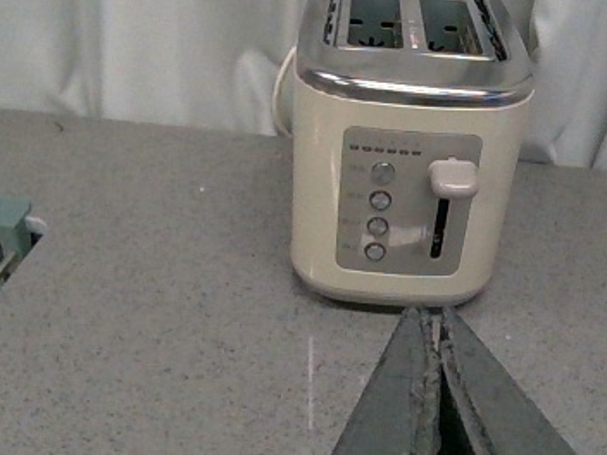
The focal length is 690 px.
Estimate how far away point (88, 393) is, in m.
0.425
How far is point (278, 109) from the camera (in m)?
0.705
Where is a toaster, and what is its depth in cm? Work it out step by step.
Pixel: (413, 93)
Edge pixels: (293, 132), (519, 143)
Apparent span = √((519 − 293)² + (143 − 132)²) = 226 px
True span ≈ 14.2 cm
Distance = focal length × true span / apparent span = 690 × 14.2 / 226 = 43.4 cm
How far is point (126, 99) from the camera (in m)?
0.727
